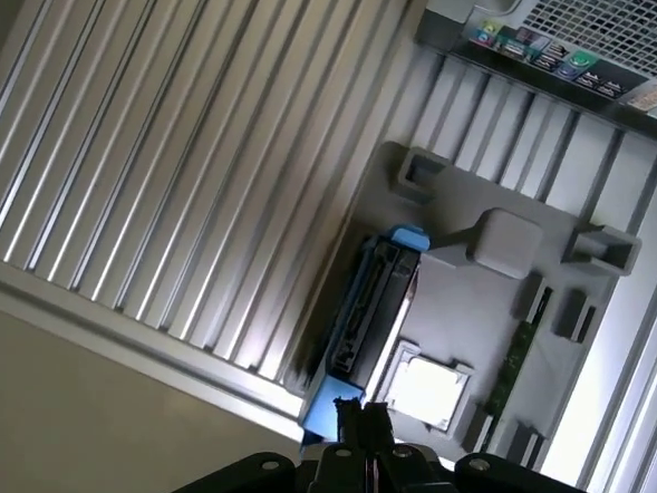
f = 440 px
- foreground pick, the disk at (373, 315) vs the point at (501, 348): the disk at (373, 315)
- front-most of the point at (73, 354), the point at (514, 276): the point at (514, 276)
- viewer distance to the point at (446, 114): 35.7 centimeters
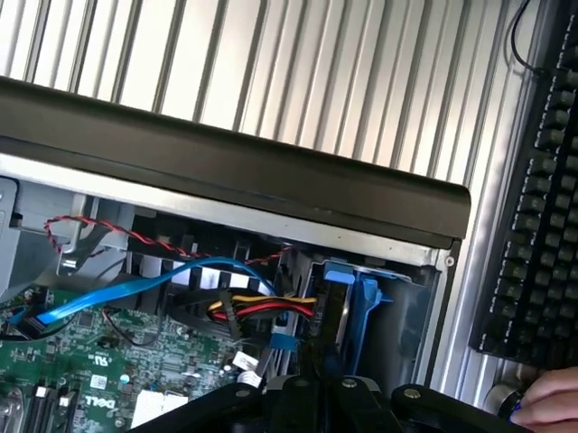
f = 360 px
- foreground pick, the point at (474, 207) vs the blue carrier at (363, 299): the blue carrier at (363, 299)
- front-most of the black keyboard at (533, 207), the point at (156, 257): the point at (156, 257)
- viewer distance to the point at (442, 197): 18.9 centimeters
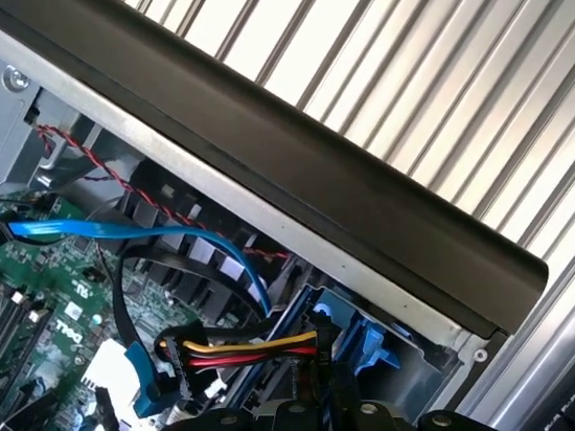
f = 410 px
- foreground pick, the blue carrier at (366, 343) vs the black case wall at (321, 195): the black case wall
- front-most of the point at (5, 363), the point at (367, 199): the point at (367, 199)
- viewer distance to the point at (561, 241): 30.7 centimeters
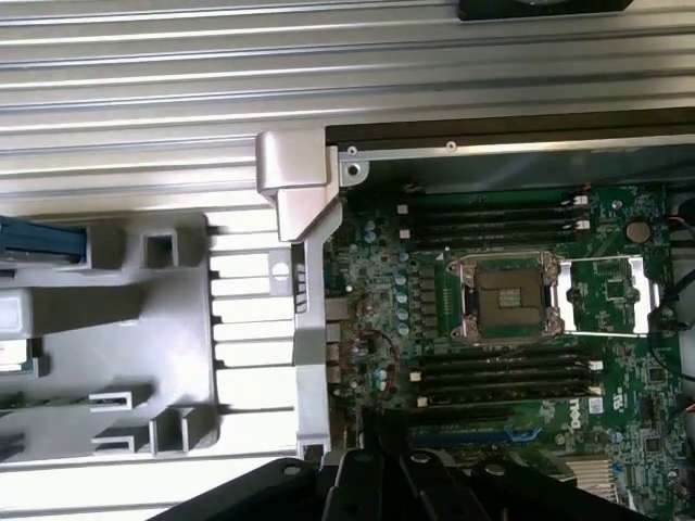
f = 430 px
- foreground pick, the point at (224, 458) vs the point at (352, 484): the point at (352, 484)
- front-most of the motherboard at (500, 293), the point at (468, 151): the point at (468, 151)
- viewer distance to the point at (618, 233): 36.4 centimeters
